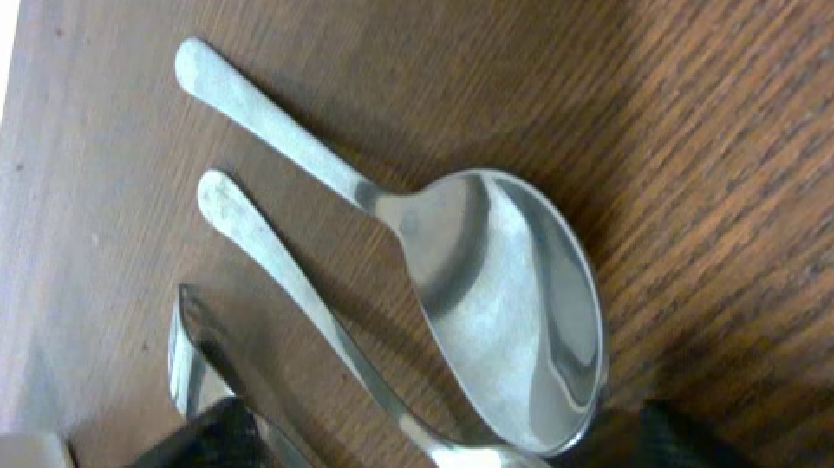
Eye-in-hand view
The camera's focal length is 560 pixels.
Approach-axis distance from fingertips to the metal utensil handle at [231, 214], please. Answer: 4 inches
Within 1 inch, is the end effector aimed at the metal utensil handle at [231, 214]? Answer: No
